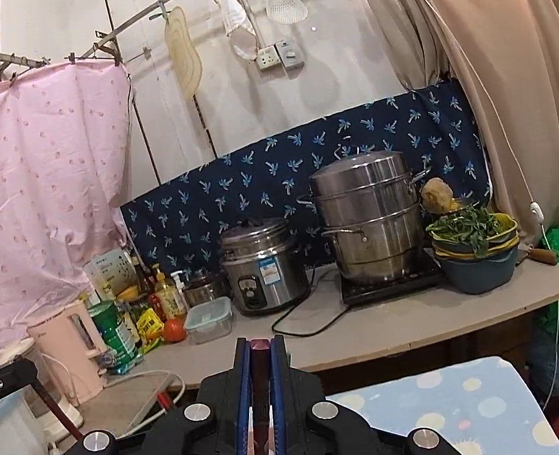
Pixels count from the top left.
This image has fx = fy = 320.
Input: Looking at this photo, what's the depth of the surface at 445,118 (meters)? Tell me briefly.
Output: The z-distance from the camera to the surface at 445,118 is 0.979 m.
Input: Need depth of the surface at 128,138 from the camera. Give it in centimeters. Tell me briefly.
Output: The surface at 128,138 has a depth from the camera of 133.4 cm.
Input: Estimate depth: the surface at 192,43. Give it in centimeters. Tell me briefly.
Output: The surface at 192,43 appears at a camera distance of 95.9 cm.
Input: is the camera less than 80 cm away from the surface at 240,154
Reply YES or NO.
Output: NO.
